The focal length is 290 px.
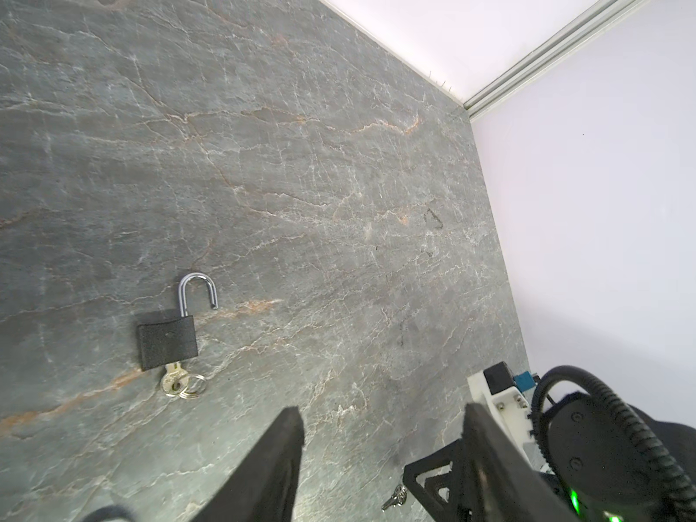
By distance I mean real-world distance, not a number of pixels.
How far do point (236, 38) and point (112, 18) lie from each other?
0.347 ft

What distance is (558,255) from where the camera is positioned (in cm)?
55.7

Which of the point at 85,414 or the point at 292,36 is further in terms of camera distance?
the point at 292,36

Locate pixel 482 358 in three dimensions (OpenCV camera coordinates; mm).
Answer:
(218, 147, 452)

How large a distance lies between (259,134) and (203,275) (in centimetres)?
15.0

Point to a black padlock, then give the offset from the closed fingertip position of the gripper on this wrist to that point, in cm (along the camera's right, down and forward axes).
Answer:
(167, 340), offset (-12.9, 0.1, 11.8)

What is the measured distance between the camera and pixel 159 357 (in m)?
0.207

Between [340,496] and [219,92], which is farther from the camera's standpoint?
[219,92]

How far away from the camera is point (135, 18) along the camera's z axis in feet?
0.875

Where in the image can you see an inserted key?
[173, 382]

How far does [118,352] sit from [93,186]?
4.25 inches

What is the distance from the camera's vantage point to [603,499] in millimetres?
132

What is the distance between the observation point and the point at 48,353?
189 mm

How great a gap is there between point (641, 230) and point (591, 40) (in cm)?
36.2

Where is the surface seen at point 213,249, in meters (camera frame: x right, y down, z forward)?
(-0.109, -0.009, 0.256)

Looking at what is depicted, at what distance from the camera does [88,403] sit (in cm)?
19.3

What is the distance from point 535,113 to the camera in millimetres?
598

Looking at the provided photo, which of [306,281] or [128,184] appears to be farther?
[306,281]

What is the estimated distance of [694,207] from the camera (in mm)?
413
